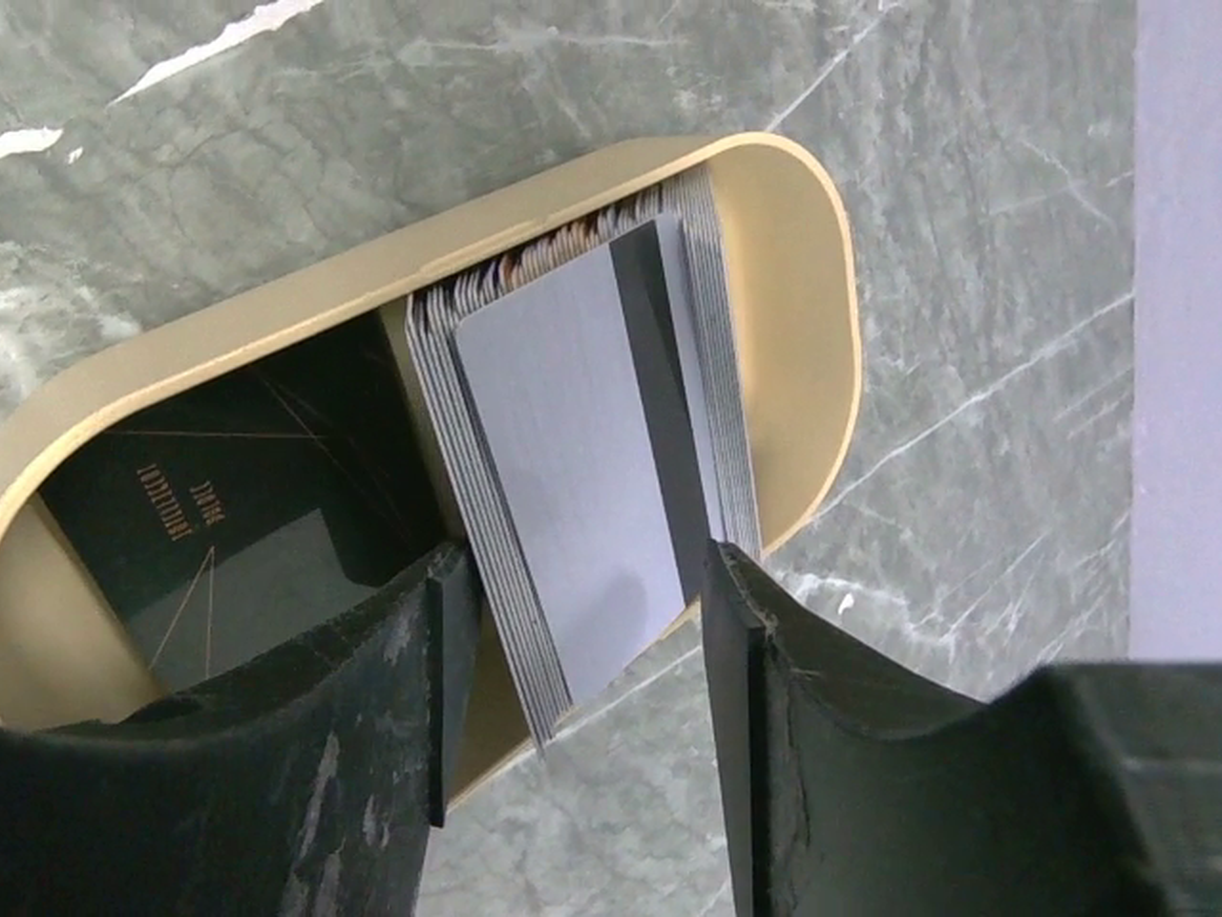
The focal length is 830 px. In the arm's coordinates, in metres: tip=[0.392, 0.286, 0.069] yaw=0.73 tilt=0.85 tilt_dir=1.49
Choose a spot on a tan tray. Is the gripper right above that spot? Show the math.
Tan tray: at (48, 663)
Spot straight below the gripper: (553, 538)
Error right in the image: about -0.079 m
Error up in the image: about -0.012 m
Image right, in the arm's axes = (cos(yaw), sin(yaw)) = (cos(0.73), sin(0.73)) = (0.745, 0.667)
Image up, in the arm's axes = (-sin(yaw), cos(yaw)) = (-0.667, 0.745)
Move = error right * image right + error up * image up = -0.079 * (0.745, 0.667) + (-0.012) * (-0.667, 0.745) = (-0.051, -0.062) m
New position = tip + move = (0.392, 0.286) + (-0.051, -0.062) = (0.341, 0.224) m
Length of the move = sqrt((-0.051)^2 + (-0.062)^2) = 0.080 m
Lined up (within 0.02 m)? 0.080 >= 0.02, so no
